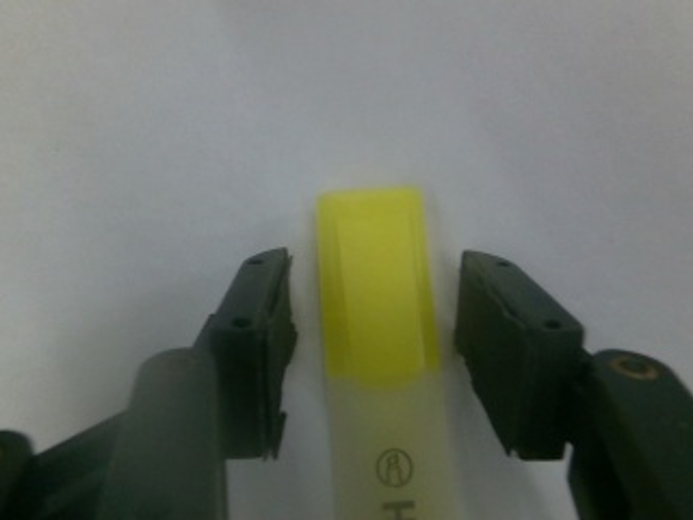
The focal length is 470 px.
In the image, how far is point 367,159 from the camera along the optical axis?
11.5 cm

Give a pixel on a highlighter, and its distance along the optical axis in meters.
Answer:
(377, 293), 0.099 meters

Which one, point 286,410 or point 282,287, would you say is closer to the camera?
point 282,287

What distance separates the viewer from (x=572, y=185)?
0.12 metres

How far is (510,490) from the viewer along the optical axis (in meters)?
0.10

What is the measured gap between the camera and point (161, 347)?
107 mm

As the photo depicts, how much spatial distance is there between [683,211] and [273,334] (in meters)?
0.10

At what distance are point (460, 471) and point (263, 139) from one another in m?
0.09

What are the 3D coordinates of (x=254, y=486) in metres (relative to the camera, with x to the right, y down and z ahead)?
(-0.020, 0.050, 0.103)

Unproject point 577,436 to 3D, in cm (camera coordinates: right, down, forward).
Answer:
(3.3, 2.5, 6.9)

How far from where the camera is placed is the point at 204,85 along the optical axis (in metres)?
0.12

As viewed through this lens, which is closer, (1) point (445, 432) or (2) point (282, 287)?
(2) point (282, 287)

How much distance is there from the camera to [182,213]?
11.2 cm

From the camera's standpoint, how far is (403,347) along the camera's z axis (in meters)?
0.10

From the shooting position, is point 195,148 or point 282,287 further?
point 195,148

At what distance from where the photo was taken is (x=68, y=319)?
0.353 ft

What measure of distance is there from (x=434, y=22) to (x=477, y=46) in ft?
0.04

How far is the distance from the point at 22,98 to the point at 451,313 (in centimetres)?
11.8
